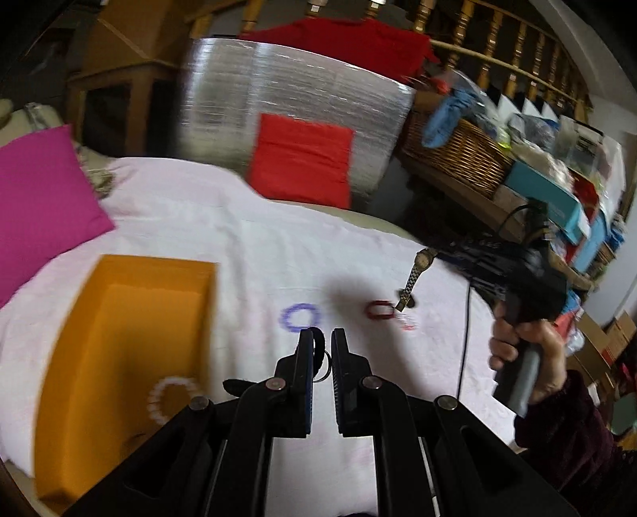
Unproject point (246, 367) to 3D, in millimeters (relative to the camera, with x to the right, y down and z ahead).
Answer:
(-89, 134, 274)

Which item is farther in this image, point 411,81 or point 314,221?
point 411,81

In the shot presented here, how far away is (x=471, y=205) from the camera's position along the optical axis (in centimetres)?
66.4

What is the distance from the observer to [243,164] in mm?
1025

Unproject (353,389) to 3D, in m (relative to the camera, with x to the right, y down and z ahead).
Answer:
(0.012, 0.045, 0.075)

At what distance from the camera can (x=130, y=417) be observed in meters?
0.16

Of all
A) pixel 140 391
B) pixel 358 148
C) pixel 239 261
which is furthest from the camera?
pixel 358 148

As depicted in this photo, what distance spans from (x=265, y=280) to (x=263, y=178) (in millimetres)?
552

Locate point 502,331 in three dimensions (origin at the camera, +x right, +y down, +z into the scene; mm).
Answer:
(182, 68, 183)

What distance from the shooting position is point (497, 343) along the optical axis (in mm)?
184

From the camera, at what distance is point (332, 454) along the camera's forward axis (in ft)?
0.68

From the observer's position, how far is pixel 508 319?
0.19 meters

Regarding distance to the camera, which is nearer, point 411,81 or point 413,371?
point 413,371

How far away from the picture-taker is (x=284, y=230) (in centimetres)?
58.5

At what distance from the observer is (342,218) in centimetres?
80.6

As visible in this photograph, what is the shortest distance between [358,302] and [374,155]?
2.905 ft

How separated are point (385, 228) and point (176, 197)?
2.259 ft

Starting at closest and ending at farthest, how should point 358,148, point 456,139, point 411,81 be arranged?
point 456,139
point 411,81
point 358,148

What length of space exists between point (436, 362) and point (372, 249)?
33.9 centimetres

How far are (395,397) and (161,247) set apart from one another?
19.23 inches

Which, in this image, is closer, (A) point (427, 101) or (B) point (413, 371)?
(B) point (413, 371)

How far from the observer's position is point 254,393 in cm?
6.7

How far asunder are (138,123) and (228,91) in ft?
1.30
